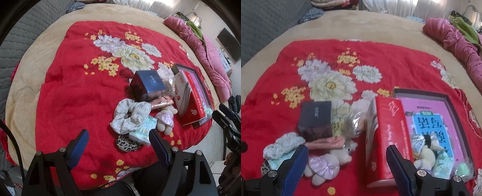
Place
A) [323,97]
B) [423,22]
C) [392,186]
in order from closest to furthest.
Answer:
1. [392,186]
2. [323,97]
3. [423,22]

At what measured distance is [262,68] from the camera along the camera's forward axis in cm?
49.3

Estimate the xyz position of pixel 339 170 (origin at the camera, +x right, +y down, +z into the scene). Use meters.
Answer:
(-0.045, 0.152, 0.246)

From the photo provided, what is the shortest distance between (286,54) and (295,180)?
25.00 inches

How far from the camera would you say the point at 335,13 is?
4.378ft

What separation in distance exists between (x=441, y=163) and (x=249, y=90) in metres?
0.681

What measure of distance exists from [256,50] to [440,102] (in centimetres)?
103.8

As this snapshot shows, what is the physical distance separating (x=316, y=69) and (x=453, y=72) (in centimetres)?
71.9

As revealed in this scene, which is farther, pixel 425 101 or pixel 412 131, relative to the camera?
pixel 425 101

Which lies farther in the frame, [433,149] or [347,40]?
[347,40]

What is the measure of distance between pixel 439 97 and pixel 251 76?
79.7 centimetres

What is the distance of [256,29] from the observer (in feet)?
1.916

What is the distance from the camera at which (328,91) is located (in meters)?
0.406

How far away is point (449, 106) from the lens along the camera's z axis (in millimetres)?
397

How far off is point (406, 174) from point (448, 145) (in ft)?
1.090

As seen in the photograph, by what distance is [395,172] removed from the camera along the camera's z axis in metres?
0.086

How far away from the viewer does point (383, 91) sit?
1.412ft

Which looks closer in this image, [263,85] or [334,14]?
[263,85]

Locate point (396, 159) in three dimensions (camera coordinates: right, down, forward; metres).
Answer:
(0.028, 0.046, 0.090)

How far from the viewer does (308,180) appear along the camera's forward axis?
0.213 m

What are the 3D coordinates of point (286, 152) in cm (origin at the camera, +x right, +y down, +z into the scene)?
(-15.4, 10.9, 22.0)

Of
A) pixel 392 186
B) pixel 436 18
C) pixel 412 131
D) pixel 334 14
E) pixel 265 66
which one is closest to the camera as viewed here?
pixel 392 186

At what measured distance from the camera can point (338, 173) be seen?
241mm
